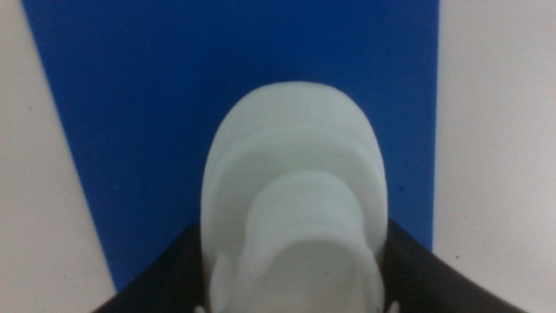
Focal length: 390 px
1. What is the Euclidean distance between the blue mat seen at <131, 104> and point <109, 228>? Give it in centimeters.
The actual distance between the blue mat seen at <131, 104> and point <109, 228> is close to 4 cm.
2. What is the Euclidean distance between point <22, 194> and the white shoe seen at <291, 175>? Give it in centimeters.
The actual distance between point <22, 194> and the white shoe seen at <291, 175> is close to 9 cm.
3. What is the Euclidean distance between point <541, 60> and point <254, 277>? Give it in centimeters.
The actual distance between point <541, 60> and point <254, 277> is close to 10 cm.
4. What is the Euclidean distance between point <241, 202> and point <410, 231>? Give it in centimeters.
The actual distance between point <241, 202> and point <410, 231> is close to 6 cm.
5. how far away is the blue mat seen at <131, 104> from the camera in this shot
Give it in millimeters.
In camera coordinates, the blue mat seen at <131, 104> has a depth of 114 mm.
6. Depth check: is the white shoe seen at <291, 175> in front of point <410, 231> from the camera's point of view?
yes
